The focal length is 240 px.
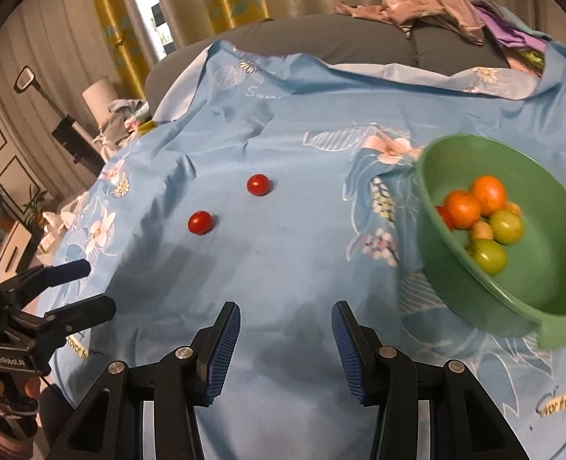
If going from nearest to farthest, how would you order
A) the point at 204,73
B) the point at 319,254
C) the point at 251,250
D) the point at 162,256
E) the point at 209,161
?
1. the point at 319,254
2. the point at 251,250
3. the point at 162,256
4. the point at 209,161
5. the point at 204,73

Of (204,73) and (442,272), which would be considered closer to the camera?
(442,272)

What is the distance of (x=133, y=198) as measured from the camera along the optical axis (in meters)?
0.364

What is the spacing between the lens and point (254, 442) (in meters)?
0.123

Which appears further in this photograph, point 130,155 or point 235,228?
point 130,155

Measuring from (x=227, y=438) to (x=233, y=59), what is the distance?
69.4cm

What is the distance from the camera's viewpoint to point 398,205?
0.214 m

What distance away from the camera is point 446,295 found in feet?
0.493

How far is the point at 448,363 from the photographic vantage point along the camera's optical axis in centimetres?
6.0

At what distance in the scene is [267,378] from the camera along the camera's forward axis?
0.155 meters

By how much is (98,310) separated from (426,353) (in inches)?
9.15

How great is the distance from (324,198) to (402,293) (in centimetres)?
13.8

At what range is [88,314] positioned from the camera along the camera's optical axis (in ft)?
0.346

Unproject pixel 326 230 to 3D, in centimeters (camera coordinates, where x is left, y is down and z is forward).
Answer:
(-4.4, 0.0, 24.0)

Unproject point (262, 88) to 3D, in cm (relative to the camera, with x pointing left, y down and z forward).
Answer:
(5.1, -35.3, 52.2)

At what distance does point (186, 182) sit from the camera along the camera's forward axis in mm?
347

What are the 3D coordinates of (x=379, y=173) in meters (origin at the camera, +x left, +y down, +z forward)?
(-0.097, -0.058, 0.226)

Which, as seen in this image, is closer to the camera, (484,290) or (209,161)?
(484,290)

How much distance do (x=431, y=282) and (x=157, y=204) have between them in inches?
13.04

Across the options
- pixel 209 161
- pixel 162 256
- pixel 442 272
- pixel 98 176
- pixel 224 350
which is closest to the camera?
pixel 224 350

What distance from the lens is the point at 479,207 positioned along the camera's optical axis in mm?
179

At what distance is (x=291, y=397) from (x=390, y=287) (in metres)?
0.106

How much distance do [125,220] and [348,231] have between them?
1.104 ft
